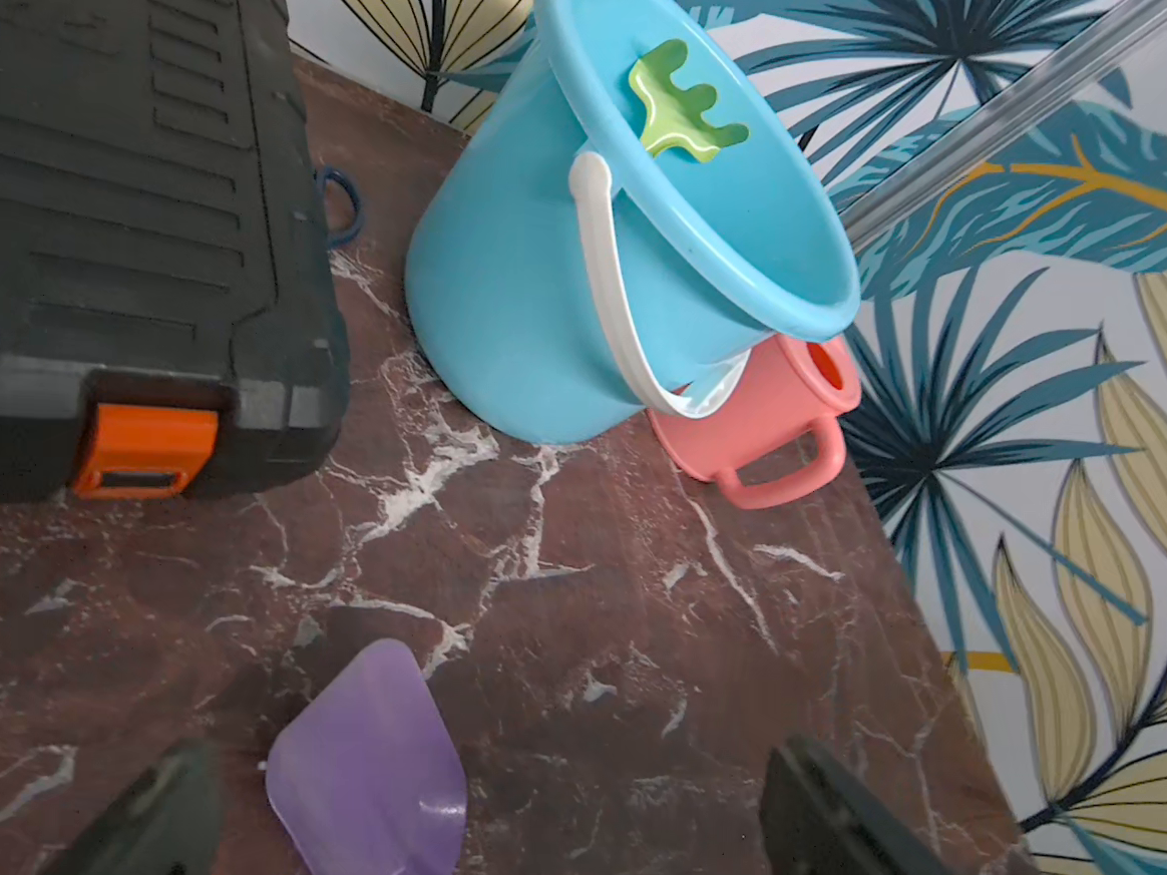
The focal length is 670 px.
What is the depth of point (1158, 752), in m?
0.555
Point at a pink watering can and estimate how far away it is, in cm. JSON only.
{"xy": [796, 391], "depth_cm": 44.1}
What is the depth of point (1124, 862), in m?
0.562
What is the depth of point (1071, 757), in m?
0.597
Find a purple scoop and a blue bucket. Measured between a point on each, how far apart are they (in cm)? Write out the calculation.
Purple scoop: at (362, 767), depth ≈ 24.6 cm
Blue bucket: at (723, 249), depth ≈ 25.9 cm
Difference in the image plane ≈ 22.5 cm
Depth difference = 25.9 − 24.6 = 1.3 cm
Distance = √(difference in the image plane² + depth difference²) = √(22.5² + 1.3²) = 22.5 cm
